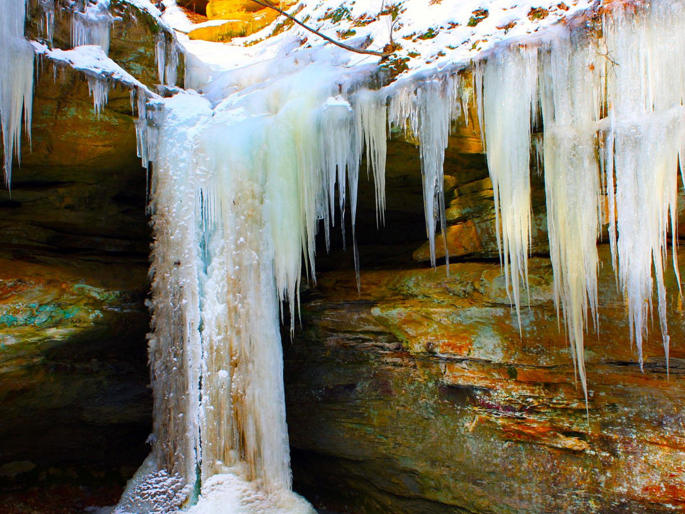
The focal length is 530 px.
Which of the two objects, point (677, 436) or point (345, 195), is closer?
point (677, 436)

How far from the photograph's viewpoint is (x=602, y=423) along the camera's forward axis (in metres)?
4.50

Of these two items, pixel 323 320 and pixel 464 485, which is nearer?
pixel 464 485

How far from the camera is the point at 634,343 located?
14.5 feet

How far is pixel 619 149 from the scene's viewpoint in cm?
409

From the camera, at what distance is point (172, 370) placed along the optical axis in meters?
5.21

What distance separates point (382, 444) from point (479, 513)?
3.93 feet

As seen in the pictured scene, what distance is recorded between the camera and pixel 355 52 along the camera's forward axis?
5.72m

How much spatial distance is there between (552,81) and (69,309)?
5.23 m

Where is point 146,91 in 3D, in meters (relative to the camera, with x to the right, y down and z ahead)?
(-1.94, -1.64, 5.37)

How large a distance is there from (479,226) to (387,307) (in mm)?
1322

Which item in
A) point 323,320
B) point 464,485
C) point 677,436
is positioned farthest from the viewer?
point 323,320

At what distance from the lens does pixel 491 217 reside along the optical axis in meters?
5.24

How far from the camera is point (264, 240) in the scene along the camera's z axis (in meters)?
5.33

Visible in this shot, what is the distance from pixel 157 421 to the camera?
5.26 metres

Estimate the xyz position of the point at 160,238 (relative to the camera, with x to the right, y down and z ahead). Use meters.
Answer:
(-1.82, -0.18, 5.40)

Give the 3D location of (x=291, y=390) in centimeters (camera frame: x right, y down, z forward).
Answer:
(-61, 162, 642)

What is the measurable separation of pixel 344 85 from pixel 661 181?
117 inches

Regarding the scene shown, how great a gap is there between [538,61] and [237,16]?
262 inches

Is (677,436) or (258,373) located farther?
(258,373)

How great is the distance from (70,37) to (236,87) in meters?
1.81

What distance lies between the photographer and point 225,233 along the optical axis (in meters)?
5.30

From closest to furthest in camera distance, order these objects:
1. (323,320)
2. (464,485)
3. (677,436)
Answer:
(677,436)
(464,485)
(323,320)
